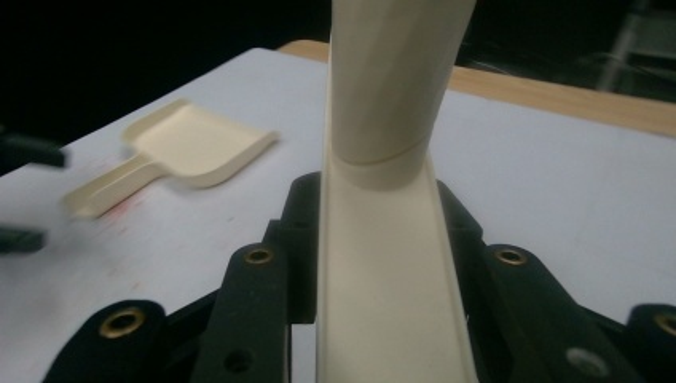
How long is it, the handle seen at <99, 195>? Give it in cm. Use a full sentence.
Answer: The real-world length of the handle seen at <99, 195> comes to approximately 8.5 cm.
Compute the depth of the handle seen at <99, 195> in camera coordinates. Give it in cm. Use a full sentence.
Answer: The estimated depth of the handle seen at <99, 195> from the camera is 30.9 cm.
